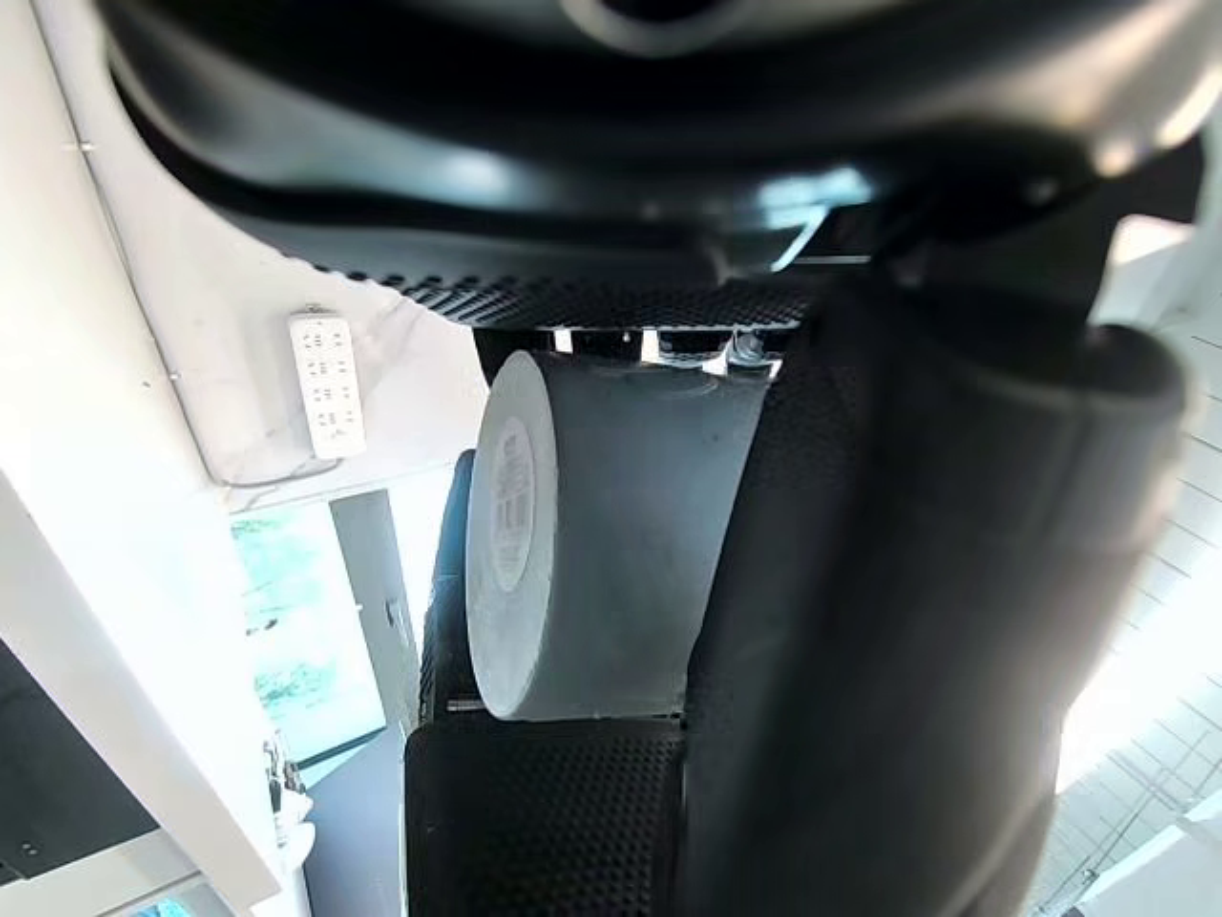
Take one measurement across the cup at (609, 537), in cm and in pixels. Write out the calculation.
Real span ≈ 5.2 cm
Opposite edges: (592, 716), (626, 366)
Apparent span = √((626 - 592)² + (716 - 366)²) = 352 px
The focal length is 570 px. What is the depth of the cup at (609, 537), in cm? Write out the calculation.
Depth = focal length × real span / apparent span = 570 × 5.2 / 352 = 8.4 cm
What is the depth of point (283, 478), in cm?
88.0
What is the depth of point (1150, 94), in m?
0.04
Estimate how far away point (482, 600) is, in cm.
10.1
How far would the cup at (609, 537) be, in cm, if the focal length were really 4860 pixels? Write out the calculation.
Depth = focal length × real span / apparent span = 4860 × 5.2 / 352 = 71.8 cm
